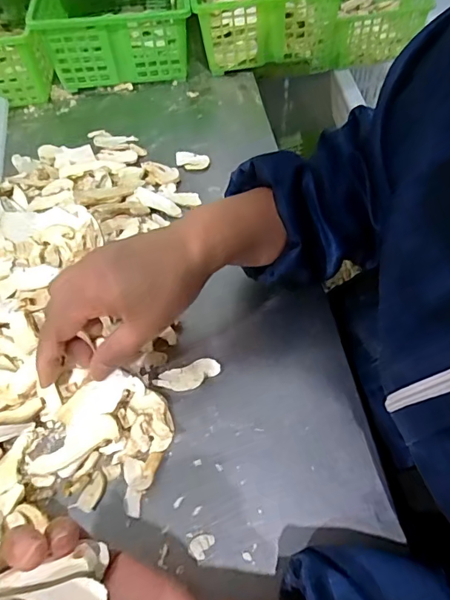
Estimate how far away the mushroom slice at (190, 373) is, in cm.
39.1
